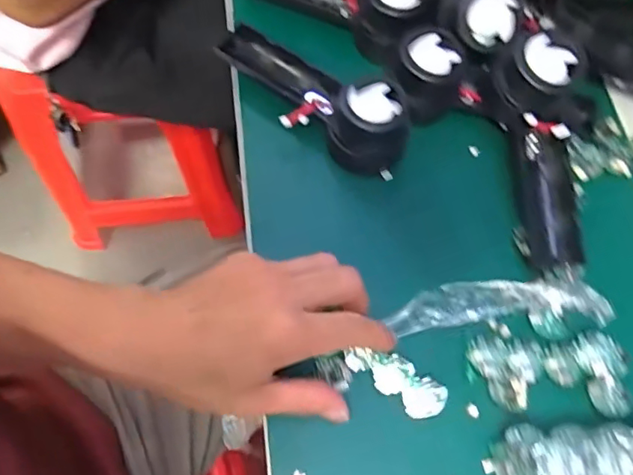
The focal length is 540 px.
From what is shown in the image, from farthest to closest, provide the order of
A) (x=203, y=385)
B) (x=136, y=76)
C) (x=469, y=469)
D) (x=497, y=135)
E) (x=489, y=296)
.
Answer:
(x=136, y=76), (x=497, y=135), (x=489, y=296), (x=469, y=469), (x=203, y=385)

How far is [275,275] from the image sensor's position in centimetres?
30.8

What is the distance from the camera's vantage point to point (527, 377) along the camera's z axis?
341mm

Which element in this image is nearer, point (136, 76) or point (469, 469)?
point (469, 469)

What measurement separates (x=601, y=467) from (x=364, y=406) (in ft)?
0.434

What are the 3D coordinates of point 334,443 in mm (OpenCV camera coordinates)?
(11, 126, 331)

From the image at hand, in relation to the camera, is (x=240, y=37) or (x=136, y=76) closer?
(x=240, y=37)

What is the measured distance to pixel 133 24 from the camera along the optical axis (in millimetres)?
593

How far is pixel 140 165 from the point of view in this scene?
4.084ft

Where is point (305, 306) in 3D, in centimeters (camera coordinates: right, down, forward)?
(-0.6, 3.8, 29.8)

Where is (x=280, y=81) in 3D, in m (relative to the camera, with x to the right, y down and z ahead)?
(-0.028, -0.120, 0.419)

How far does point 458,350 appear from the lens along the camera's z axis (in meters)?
0.352

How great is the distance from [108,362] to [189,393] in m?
0.046

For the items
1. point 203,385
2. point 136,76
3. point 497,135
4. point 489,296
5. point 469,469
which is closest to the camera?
point 203,385

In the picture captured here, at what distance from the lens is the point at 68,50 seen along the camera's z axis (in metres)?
0.622

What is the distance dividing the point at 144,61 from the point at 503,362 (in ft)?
1.724

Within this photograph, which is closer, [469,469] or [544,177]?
[469,469]

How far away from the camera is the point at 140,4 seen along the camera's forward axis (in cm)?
57.0

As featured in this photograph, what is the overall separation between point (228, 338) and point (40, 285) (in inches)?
5.16

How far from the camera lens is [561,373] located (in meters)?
0.343

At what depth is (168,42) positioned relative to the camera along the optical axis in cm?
61.6

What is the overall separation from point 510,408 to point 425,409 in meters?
0.053

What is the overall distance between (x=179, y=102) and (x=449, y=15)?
41.1cm
